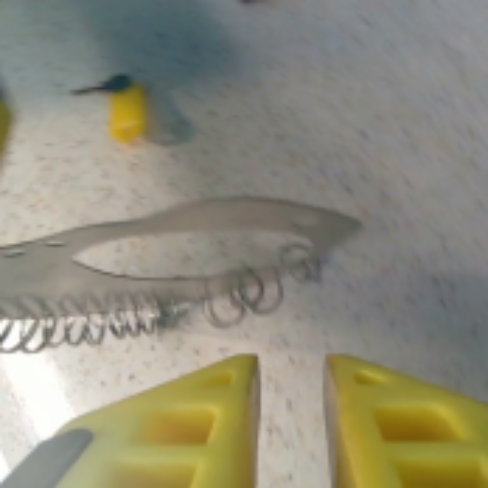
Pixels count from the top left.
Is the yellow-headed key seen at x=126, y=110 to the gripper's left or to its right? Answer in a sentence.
I'd say left.
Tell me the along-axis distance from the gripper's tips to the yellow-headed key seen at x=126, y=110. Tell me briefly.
21.7 centimetres.
